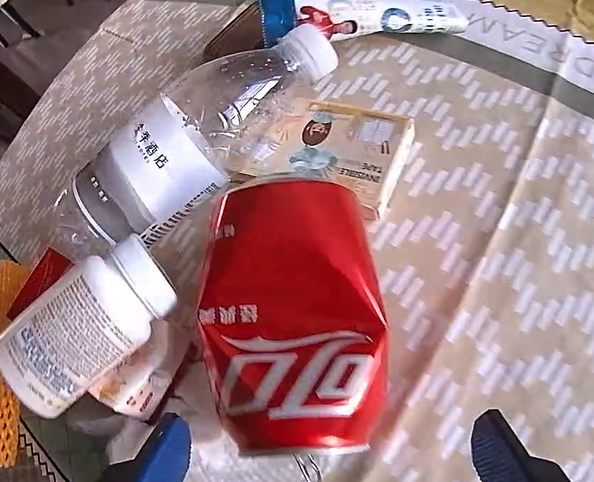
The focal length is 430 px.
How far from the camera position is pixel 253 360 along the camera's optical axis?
0.150 m

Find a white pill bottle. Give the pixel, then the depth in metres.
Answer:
(83, 329), 0.156 metres

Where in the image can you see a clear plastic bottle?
(196, 127)

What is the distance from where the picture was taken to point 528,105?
0.222 metres

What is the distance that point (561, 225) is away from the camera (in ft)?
0.628

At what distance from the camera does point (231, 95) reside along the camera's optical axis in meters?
0.206

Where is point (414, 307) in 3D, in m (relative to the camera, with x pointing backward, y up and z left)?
(-0.198, -0.031, -0.055)

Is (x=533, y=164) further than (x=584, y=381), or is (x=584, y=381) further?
(x=533, y=164)

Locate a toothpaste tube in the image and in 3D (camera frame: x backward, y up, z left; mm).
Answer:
[365, 15], at (-227, 134, -37)

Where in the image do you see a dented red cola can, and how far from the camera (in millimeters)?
(293, 310), 157 millimeters

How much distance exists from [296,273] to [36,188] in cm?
27.7

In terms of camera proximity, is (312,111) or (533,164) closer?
(533,164)

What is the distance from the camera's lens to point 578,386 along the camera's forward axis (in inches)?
6.33

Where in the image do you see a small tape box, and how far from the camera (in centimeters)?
[340, 152], 22.4 centimeters

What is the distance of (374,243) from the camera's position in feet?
0.707

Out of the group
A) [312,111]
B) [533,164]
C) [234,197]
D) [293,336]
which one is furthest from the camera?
[312,111]

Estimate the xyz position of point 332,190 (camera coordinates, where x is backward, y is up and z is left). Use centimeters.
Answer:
(-17.4, 2.0, -1.4)

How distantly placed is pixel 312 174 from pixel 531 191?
4.53 inches

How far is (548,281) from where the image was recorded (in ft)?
0.602

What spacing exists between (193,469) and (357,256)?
0.114m

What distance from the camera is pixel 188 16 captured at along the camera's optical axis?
34.4 cm

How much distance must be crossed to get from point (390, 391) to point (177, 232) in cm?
15.2
